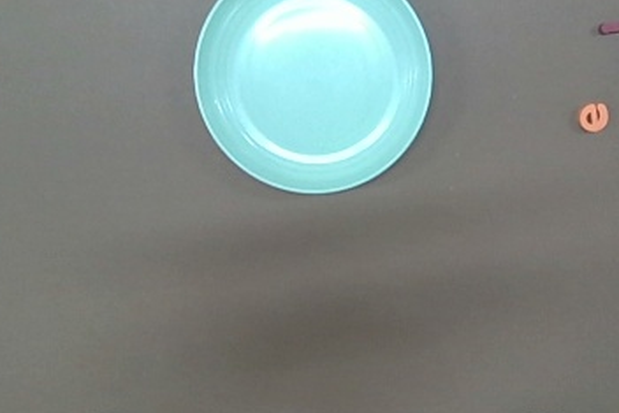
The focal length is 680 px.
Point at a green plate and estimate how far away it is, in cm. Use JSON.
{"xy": [315, 71], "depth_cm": 58.7}
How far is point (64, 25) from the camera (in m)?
0.576
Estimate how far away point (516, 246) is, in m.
0.626
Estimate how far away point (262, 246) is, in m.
0.615
